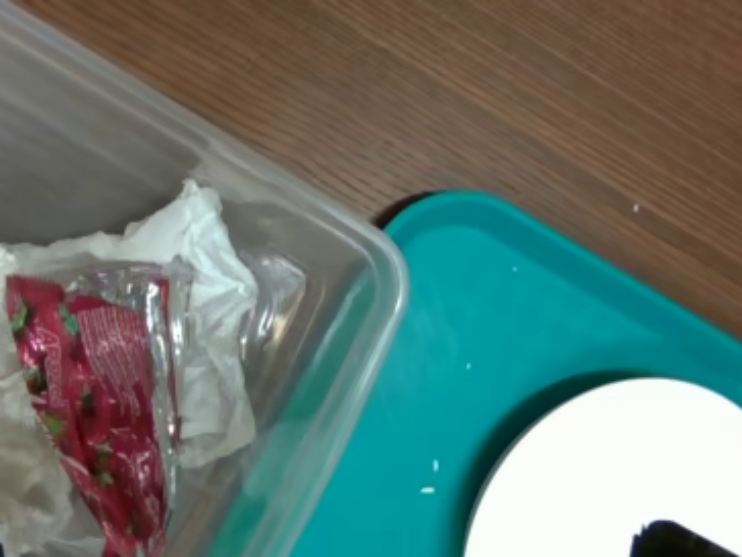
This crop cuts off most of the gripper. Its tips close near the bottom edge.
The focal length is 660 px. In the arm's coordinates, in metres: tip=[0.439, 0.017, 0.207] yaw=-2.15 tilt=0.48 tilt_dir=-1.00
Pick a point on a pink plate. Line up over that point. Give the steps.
Pink plate: pixel (649, 451)
Spot straight below the gripper: (226, 385)
Gap right in the image ≈ 0.217 m
Gap up in the image ≈ -0.042 m
Image right, in the arm's axes = (cos(yaw), sin(yaw)) = (cos(-2.15), sin(-2.15)) = (-0.547, -0.837)
Image up, in the arm's axes = (-sin(yaw), cos(yaw)) = (0.837, -0.547)
Move = gap right * image right + gap up * image up = 0.217 * (-0.547, -0.837) + (-0.042) * (0.837, -0.547) = (-0.154, -0.159) m
New position = tip + move = (0.439, 0.017) + (-0.154, -0.159) = (0.285, -0.142) m
Distance to move = sqrt((-0.154)^2 + (-0.159)^2) = 0.221 m
Lined up to begin with (within 0.02 m)? 0.221 >= 0.02, so no
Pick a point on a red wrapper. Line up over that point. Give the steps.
Red wrapper: pixel (96, 327)
Spot straight below the gripper: (226, 385)
Gap right in the image ≈ -0.047 m
Gap up in the image ≈ 0.025 m
Image right, in the arm's axes = (cos(yaw), sin(yaw)) = (cos(-2.15), sin(-2.15)) = (-0.547, -0.837)
Image up, in the arm's axes = (-sin(yaw), cos(yaw)) = (0.837, -0.547)
Move = gap right * image right + gap up * image up = -0.047 * (-0.547, -0.837) + 0.025 * (0.837, -0.547) = (0.047, 0.026) m
New position = tip + move = (0.439, 0.017) + (0.047, 0.026) = (0.486, 0.043) m
Distance to move = sqrt(0.047^2 + 0.026^2) = 0.054 m
Lined up to begin with (within 0.02 m)? 0.054 >= 0.02, so no
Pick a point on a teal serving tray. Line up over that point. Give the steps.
Teal serving tray: pixel (531, 323)
Spot straight below the gripper: (226, 385)
Gap right in the image ≈ 0.153 m
Gap up in the image ≈ 0.024 m
Image right, in the arm's axes = (cos(yaw), sin(yaw)) = (cos(-2.15), sin(-2.15)) = (-0.547, -0.837)
Image up, in the arm's axes = (-sin(yaw), cos(yaw)) = (0.837, -0.547)
Move = gap right * image right + gap up * image up = 0.153 * (-0.547, -0.837) + 0.024 * (0.837, -0.547) = (-0.064, -0.141) m
New position = tip + move = (0.439, 0.017) + (-0.064, -0.141) = (0.375, -0.124) m
Distance to move = sqrt((-0.064)^2 + (-0.141)^2) = 0.155 m
Lined up to begin with (within 0.02 m)? 0.155 >= 0.02, so no
